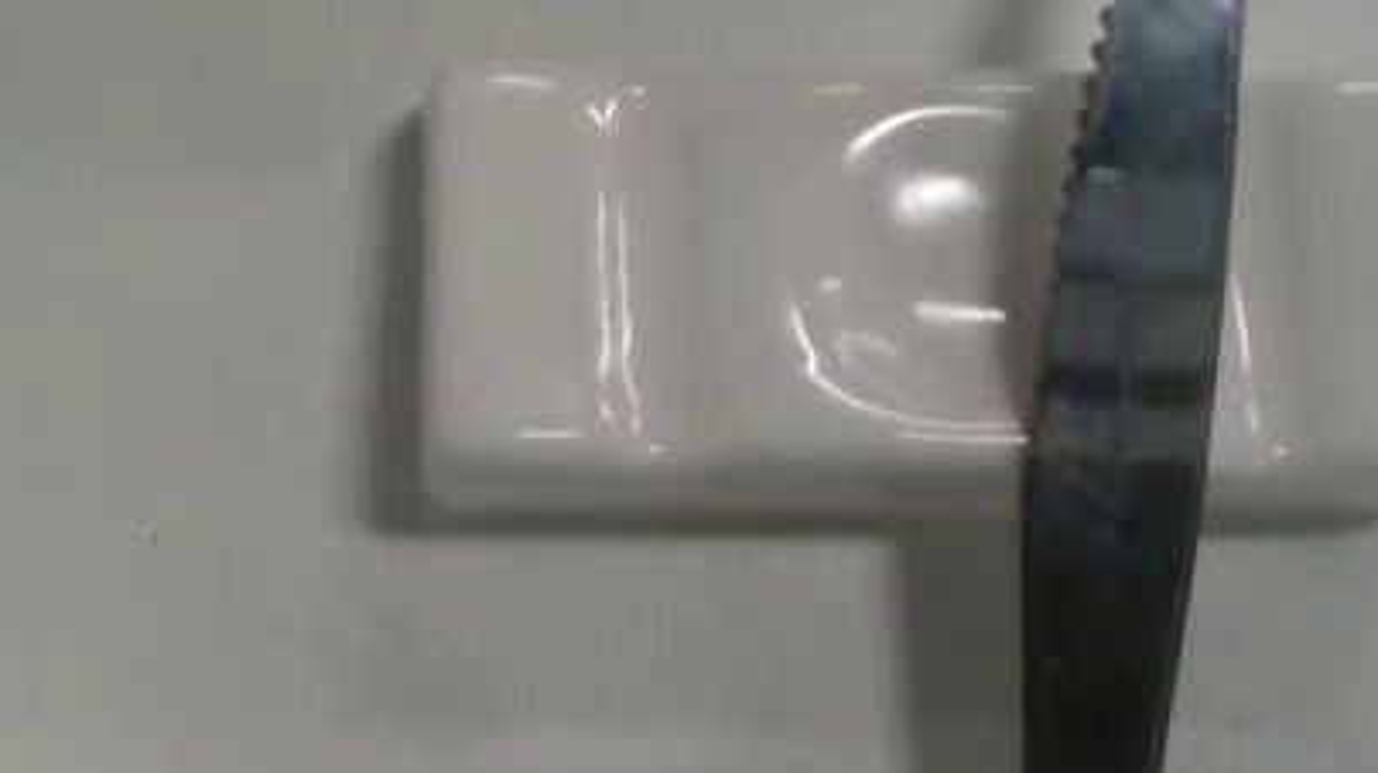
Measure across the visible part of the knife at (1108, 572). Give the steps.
True size ≈ 1.5 cm
Edges: (1024, 564), (1191, 581)
Apparent size = sqrt((1191 - 1024)^2 + (581 - 564)^2) = 168 px
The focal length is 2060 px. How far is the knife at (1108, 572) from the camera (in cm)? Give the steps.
Distance = focal length * true size / apparent size = 2060 * 1.5 / 168 = 18.4 cm
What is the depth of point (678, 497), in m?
0.19
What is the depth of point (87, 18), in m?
0.20
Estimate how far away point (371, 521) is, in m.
0.20
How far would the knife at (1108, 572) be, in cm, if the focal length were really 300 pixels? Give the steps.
Distance = focal length * true size / apparent size = 300 * 1.5 / 168 = 2.7 cm
